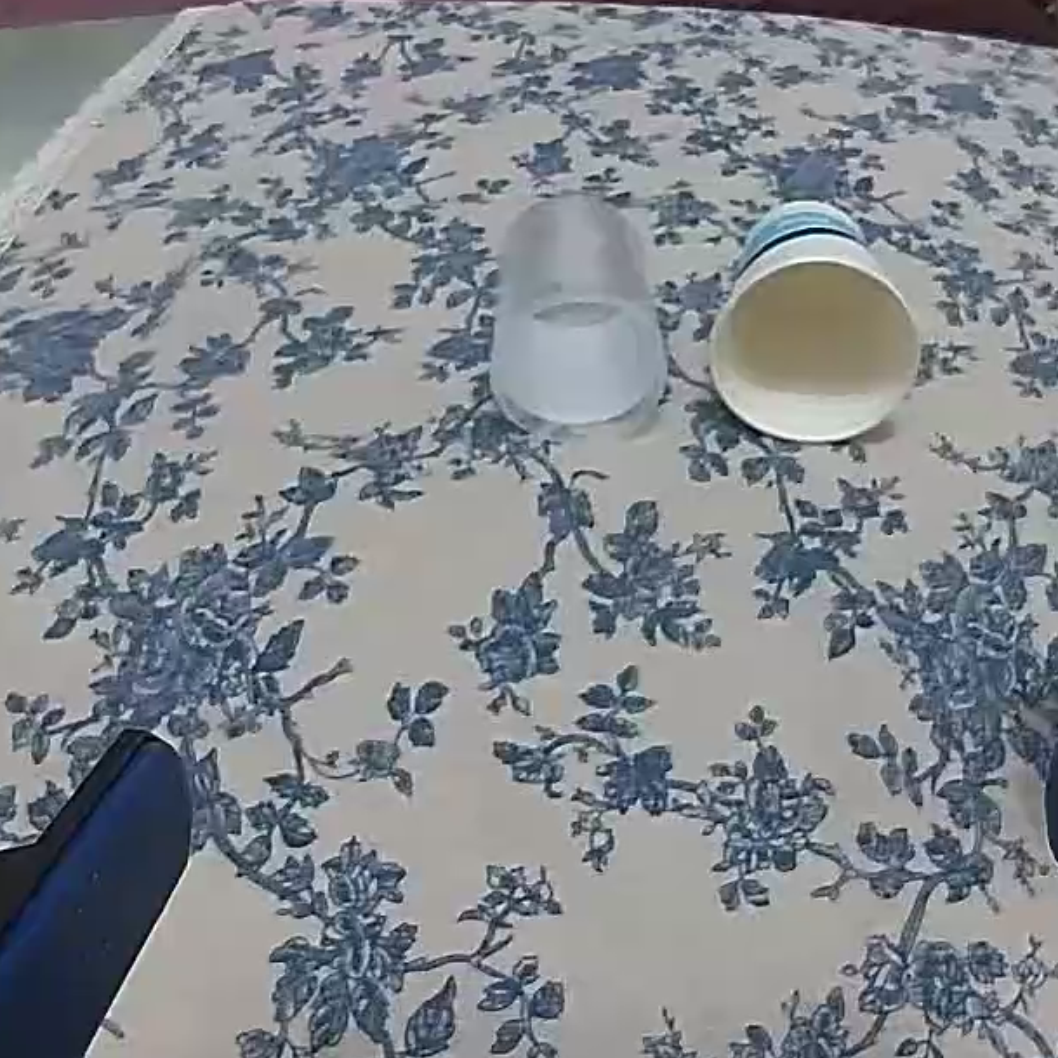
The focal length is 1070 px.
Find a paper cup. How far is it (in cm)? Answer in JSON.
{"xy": [812, 344], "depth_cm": 36.4}
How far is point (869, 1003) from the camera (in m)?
0.219
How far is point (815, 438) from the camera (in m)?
0.377
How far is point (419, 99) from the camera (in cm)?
60.2
